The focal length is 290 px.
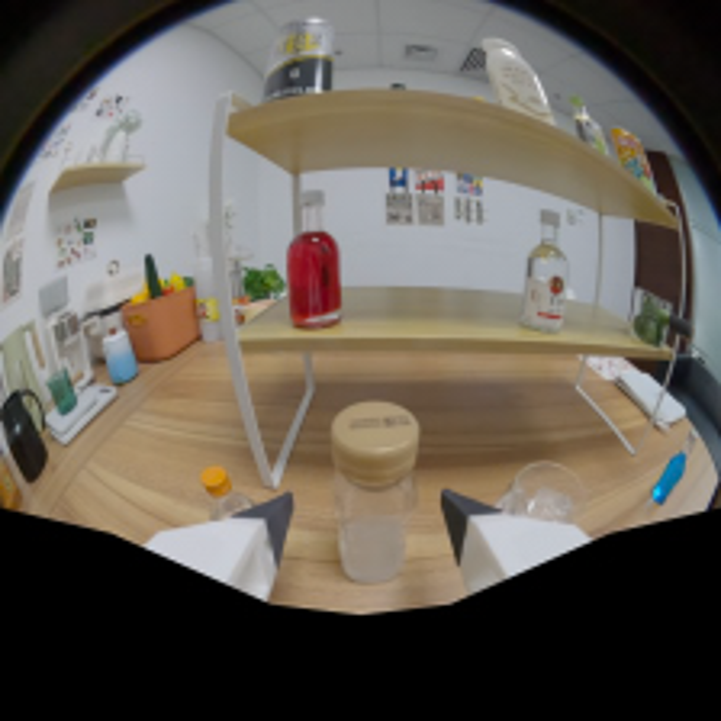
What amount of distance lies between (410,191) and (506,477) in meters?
1.943

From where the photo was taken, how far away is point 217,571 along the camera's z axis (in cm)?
5.3

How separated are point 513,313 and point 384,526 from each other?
0.711 feet

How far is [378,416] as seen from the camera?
0.125 meters

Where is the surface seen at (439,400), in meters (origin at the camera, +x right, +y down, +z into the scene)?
(0.115, 0.056, 0.398)

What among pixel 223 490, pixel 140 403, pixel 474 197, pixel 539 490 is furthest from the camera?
pixel 474 197

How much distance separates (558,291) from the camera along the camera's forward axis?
0.555ft

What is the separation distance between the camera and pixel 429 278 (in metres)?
1.928

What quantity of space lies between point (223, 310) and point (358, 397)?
0.271 m

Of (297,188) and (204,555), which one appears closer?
(204,555)

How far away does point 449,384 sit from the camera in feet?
1.444

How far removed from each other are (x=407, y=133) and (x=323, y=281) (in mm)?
147

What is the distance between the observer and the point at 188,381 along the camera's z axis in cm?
46.4

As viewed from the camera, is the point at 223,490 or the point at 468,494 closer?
the point at 223,490

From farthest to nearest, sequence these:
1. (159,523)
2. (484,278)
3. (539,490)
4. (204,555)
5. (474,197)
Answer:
(484,278) → (474,197) → (159,523) → (539,490) → (204,555)

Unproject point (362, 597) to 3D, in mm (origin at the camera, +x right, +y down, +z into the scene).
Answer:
(1, 173, 152)

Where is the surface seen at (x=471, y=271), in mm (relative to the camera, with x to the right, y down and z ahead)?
(812, -664, 1877)

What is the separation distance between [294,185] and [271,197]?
5.974ft

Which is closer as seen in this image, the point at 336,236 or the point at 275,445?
the point at 275,445

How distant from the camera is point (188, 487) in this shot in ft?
0.792

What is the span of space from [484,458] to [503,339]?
0.171 metres

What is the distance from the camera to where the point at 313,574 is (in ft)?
0.558

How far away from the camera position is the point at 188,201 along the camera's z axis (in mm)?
970
